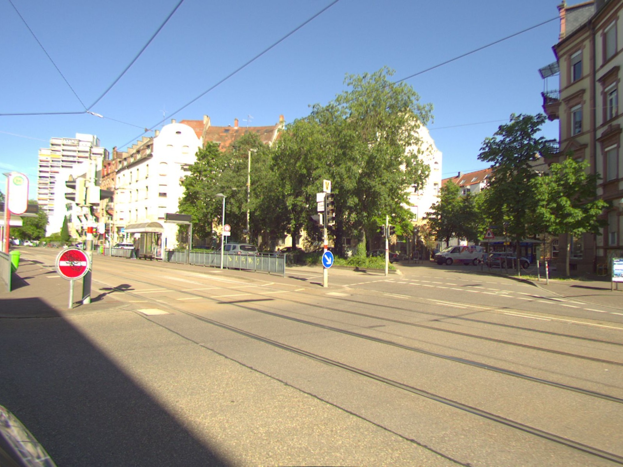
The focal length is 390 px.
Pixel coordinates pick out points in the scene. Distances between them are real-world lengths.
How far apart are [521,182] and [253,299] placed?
22.6m

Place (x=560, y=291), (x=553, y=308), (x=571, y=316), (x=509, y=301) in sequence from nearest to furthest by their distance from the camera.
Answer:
1. (x=571, y=316)
2. (x=553, y=308)
3. (x=509, y=301)
4. (x=560, y=291)

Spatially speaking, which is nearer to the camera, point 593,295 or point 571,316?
point 571,316

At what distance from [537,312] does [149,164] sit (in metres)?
63.7

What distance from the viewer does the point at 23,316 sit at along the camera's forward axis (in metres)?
7.88

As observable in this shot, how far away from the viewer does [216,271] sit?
23.1 metres

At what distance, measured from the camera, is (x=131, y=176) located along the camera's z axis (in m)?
70.9

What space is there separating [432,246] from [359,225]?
30.9m

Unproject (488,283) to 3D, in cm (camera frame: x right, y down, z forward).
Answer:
(874, 243, 1908)

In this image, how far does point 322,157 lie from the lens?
24.8 meters

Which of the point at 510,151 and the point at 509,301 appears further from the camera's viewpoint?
the point at 510,151

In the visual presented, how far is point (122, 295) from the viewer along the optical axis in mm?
12209

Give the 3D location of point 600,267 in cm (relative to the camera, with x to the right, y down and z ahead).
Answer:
(1700, 194, 2257)

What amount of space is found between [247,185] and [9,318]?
29.4 meters

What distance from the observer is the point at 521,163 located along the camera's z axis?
26731 millimetres

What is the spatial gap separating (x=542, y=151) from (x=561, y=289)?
1231 centimetres

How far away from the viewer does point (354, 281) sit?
64.5 ft

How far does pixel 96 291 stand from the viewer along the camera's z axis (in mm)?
12717

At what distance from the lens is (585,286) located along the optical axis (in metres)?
17.2

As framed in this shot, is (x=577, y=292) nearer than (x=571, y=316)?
No

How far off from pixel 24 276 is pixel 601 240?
31.0 metres

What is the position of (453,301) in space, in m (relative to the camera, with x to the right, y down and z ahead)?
(4.26, 1.97, 11.55)

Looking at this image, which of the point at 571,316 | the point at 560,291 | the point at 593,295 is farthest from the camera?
the point at 560,291
